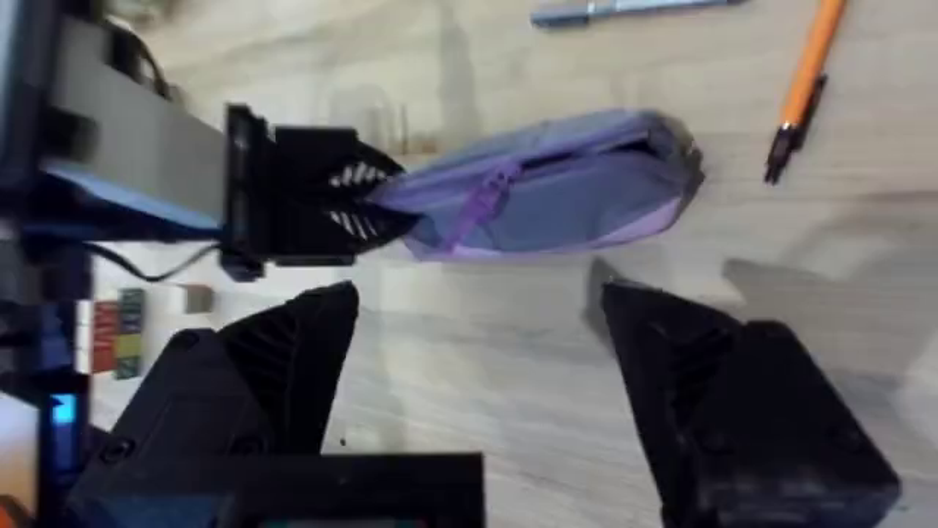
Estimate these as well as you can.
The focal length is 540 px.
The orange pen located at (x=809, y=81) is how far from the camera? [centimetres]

Estimated at 29.9 cm.

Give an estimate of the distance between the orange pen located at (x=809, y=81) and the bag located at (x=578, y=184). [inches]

Roughly 5.6 in in a straight line.

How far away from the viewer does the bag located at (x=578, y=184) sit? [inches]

The bag located at (x=578, y=184) sits about 11.6 in away.

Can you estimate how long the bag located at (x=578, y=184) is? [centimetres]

I'd guess 18.3 cm.

